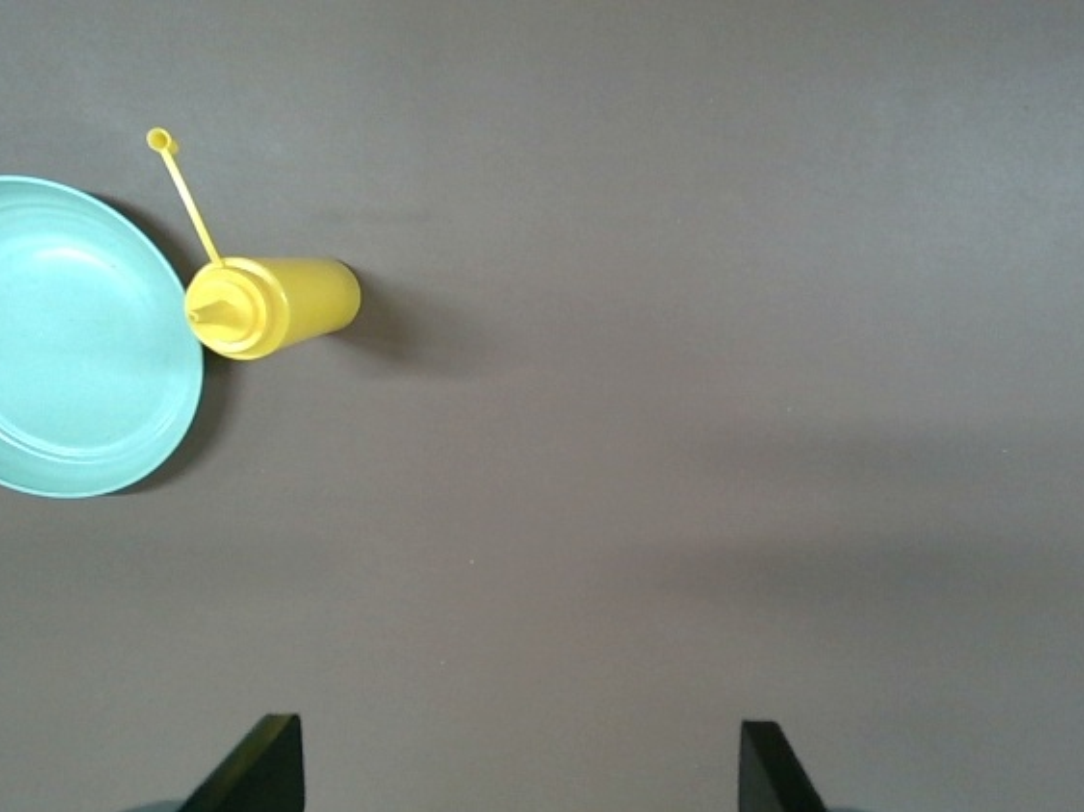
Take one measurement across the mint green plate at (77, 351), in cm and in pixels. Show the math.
Actual size: about 19.2 cm
Edges: (78, 191), (78, 495)
Size in the image = 495 - 191 = 304 px
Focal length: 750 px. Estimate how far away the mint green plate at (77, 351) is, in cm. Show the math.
Distance = focal length * actual size / size in the image = 750 * 19.2 / 304 = 47.4 cm
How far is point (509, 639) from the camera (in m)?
0.54
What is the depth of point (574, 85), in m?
0.45
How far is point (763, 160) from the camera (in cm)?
46.3
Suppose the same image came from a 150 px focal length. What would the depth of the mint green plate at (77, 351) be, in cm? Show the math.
Distance = focal length * actual size / size in the image = 150 * 19.2 / 304 = 9.5 cm
